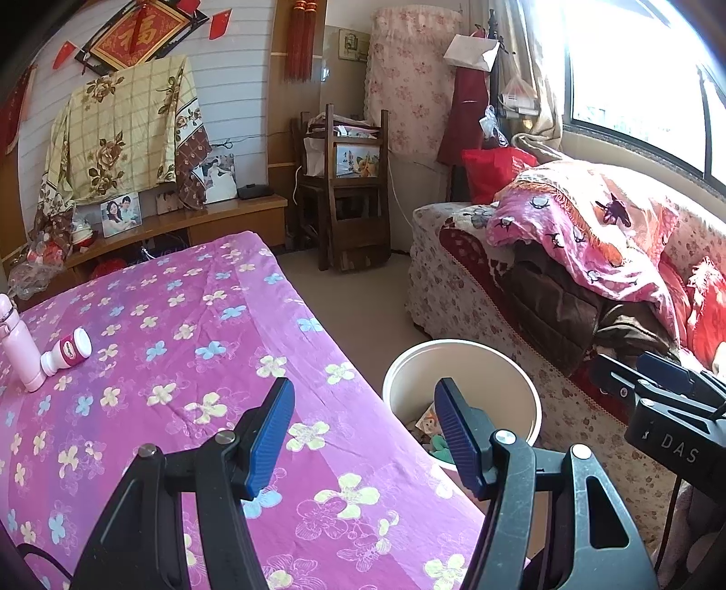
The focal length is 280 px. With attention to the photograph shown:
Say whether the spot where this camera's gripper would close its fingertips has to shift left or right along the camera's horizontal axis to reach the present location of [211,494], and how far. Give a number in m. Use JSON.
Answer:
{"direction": "left", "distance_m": 0.036}

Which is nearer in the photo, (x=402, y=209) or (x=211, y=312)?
(x=211, y=312)

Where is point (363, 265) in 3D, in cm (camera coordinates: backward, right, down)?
(-153.0, 0.4, -25.6)

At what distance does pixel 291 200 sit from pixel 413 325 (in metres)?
1.113

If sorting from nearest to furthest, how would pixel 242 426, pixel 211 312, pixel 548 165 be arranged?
pixel 242 426 < pixel 211 312 < pixel 548 165

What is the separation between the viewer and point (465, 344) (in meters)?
0.488

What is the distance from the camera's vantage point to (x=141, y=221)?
1094 mm

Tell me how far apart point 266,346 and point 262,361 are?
0.091 feet

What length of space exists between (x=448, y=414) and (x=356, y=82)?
6.914 feet

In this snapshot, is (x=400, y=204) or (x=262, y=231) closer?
(x=262, y=231)

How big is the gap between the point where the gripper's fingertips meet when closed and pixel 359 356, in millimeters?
859

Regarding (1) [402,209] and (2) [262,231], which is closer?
(2) [262,231]

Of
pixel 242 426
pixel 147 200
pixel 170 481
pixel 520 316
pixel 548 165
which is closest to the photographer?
pixel 170 481

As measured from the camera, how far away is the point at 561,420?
54.1 centimetres

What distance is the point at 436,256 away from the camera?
2.815ft

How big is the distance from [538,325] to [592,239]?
0.928 ft

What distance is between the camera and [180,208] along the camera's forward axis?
1.287 meters

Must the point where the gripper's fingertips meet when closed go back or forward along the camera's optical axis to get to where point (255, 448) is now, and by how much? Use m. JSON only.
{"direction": "back", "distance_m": 0.060}

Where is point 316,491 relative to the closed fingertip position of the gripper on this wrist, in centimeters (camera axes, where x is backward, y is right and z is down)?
(-6.3, -3.7, 11.3)

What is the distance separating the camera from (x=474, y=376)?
506 millimetres

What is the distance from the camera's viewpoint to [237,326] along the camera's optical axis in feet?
1.227

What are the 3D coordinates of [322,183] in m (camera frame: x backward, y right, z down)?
(-1.309, -0.202, -0.658)

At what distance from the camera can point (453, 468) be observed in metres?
0.297

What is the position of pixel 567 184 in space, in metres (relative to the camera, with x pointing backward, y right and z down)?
(-0.549, 0.561, -0.347)

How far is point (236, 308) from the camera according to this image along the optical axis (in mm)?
411

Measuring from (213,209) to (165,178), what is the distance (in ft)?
1.077

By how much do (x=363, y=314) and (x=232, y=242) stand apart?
2.202ft
